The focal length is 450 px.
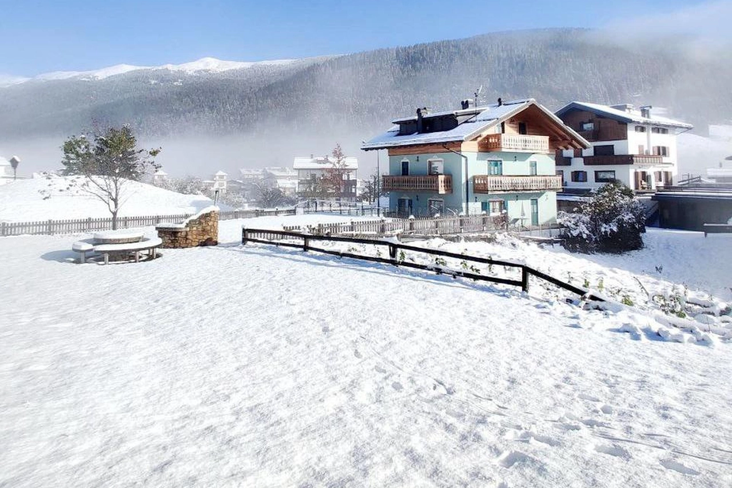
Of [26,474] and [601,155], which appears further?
[601,155]

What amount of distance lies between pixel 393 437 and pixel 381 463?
51 cm

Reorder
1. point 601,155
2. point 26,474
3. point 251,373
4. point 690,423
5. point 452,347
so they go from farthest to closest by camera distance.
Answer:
1. point 601,155
2. point 452,347
3. point 251,373
4. point 690,423
5. point 26,474

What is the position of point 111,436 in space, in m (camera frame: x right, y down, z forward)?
(-2.85, 2.16, 5.01)

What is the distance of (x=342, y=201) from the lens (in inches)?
2891

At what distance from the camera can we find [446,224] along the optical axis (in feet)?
95.6

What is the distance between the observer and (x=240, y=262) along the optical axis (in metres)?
16.7

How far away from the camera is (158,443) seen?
486 centimetres

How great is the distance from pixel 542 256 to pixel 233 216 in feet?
87.4

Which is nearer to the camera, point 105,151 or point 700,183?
point 105,151

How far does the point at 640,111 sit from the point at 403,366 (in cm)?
6163

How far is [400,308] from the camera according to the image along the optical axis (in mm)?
10523

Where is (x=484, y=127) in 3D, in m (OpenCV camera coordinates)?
(9.01, -8.81, 33.88)

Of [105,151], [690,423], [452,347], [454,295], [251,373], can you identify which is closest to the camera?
[690,423]

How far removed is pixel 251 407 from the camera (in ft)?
18.8

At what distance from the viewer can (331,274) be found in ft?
47.0

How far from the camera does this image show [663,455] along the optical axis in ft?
15.5

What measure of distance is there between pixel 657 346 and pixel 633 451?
4501 mm

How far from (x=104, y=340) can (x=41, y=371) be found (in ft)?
4.75

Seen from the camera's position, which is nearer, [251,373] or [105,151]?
[251,373]

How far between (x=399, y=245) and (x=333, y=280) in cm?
305

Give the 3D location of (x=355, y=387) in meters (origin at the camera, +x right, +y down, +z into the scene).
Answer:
(-0.14, 2.05, 6.37)

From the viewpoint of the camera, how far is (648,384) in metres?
6.64
